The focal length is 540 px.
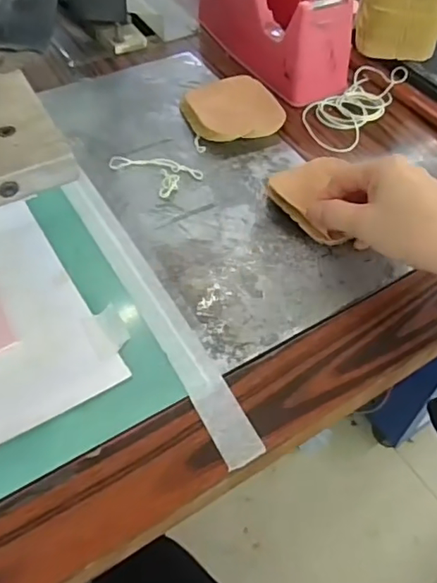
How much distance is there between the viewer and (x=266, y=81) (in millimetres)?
531

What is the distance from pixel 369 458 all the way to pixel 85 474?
2.898 ft

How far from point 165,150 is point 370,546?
2.858 feet

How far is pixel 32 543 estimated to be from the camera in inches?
11.59

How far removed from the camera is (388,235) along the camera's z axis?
1.122 ft

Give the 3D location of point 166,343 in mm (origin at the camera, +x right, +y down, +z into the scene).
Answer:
(-34, 34, 362)

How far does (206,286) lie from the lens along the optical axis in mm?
392

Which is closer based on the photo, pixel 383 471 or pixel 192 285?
pixel 192 285

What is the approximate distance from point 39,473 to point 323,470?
0.855 metres

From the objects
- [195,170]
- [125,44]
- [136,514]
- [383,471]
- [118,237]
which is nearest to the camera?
[136,514]

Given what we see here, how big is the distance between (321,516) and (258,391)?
0.799 meters

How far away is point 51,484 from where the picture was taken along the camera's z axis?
31.2 cm

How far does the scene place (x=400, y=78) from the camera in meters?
0.536

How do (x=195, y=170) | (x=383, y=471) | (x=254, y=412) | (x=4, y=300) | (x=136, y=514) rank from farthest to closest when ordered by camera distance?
(x=383, y=471) → (x=195, y=170) → (x=4, y=300) → (x=254, y=412) → (x=136, y=514)

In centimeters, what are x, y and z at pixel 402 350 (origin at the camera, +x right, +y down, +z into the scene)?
(12.5, 4.0, 36.7)

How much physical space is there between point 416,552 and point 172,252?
2.897 ft

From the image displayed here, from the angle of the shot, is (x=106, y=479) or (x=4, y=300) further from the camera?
(x=4, y=300)

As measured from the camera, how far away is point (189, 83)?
0.545 metres

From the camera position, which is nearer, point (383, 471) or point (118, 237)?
point (118, 237)

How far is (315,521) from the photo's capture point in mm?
1032

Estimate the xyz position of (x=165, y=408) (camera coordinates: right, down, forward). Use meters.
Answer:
(-0.032, 0.071, 0.338)

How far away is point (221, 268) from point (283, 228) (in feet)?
0.210

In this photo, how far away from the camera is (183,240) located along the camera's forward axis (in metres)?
0.418
